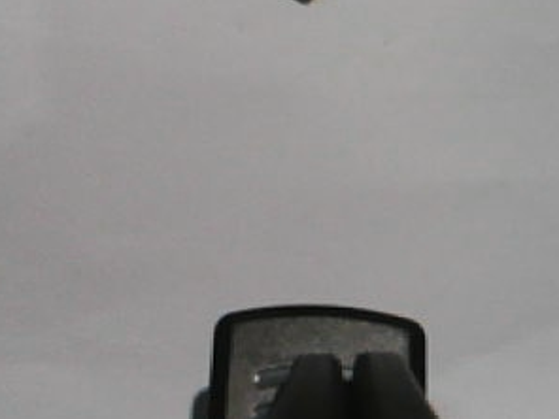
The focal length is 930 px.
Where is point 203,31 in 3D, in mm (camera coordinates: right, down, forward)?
(-19, -44, 230)

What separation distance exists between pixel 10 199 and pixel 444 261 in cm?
9.7

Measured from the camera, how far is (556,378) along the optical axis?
0.20 meters

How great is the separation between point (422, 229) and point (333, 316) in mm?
68

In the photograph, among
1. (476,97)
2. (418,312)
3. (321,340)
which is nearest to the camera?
(321,340)

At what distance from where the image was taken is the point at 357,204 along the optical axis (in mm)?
212

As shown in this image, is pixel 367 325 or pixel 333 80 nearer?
pixel 367 325

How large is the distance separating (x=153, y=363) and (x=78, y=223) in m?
0.04

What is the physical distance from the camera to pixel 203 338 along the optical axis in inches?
7.92

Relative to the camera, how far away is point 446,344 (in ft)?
0.65

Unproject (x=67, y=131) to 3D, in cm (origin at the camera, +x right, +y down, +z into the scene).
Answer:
(-4.8, -1.8, 21.7)

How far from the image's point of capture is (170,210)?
210mm

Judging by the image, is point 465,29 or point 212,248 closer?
point 212,248

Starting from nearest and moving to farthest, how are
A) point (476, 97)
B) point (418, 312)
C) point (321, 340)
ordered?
point (321, 340) < point (418, 312) < point (476, 97)

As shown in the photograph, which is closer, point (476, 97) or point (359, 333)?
point (359, 333)

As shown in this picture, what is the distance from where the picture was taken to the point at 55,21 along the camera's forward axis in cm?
22.9

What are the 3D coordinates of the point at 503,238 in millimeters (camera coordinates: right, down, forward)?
(50, 7, 208)

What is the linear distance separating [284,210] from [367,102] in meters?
0.03

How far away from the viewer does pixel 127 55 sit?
0.741ft

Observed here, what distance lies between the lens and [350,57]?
0.746 feet

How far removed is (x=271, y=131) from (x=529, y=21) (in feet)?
0.24

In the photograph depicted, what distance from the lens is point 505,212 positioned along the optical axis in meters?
0.21
